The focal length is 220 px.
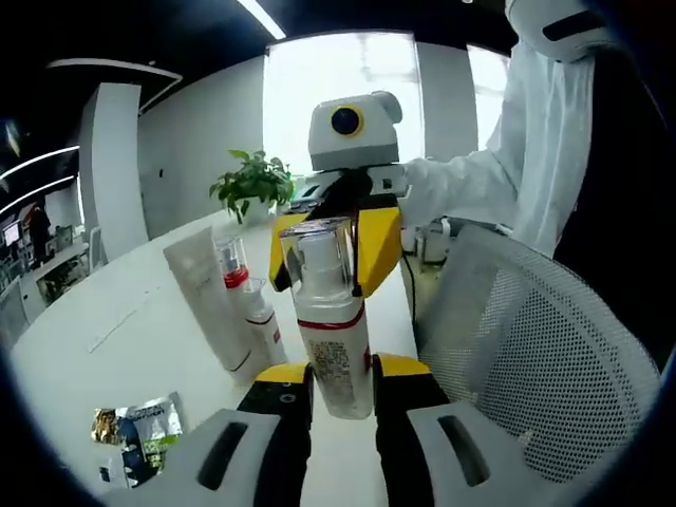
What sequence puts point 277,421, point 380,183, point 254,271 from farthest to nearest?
1. point 254,271
2. point 380,183
3. point 277,421

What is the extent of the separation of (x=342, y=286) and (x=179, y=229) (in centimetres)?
128.3

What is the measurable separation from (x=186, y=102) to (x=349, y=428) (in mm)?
3553

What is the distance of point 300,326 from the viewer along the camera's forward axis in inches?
3.64

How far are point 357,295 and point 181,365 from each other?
0.315 meters

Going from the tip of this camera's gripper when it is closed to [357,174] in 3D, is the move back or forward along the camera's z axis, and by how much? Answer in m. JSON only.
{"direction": "forward", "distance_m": 0.055}

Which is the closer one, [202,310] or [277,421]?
[277,421]

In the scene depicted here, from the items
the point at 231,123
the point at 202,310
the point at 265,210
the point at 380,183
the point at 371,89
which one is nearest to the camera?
the point at 380,183

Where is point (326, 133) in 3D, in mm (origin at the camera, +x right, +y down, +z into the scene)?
(-13, -99, 166)

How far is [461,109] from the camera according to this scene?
1.831 meters

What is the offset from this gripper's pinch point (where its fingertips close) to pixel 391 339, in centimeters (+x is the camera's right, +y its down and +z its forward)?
(7.2, 7.3, 17.5)

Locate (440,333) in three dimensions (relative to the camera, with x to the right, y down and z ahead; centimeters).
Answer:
(13.4, 10.9, 27.1)

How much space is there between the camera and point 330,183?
16.8 centimetres

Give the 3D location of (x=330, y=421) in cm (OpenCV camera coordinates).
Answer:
(-1.3, 17.4, 18.3)

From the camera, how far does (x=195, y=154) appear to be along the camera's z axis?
2207mm

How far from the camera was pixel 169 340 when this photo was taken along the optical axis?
0.271 meters

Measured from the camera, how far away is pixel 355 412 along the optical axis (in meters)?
0.105

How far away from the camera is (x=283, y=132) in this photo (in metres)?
2.171

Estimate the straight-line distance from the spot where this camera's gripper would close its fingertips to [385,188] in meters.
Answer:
0.096

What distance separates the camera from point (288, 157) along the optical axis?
2.275 metres

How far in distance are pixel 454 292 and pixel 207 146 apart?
9.784 feet

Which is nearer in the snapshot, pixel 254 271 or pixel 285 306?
pixel 285 306

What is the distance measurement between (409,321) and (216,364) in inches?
11.69

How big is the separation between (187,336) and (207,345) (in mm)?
54

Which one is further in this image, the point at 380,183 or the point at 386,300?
the point at 386,300

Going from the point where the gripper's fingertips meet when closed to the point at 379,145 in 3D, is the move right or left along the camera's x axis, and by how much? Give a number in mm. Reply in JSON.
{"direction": "right", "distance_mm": 32}

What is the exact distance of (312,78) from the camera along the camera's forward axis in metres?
1.911
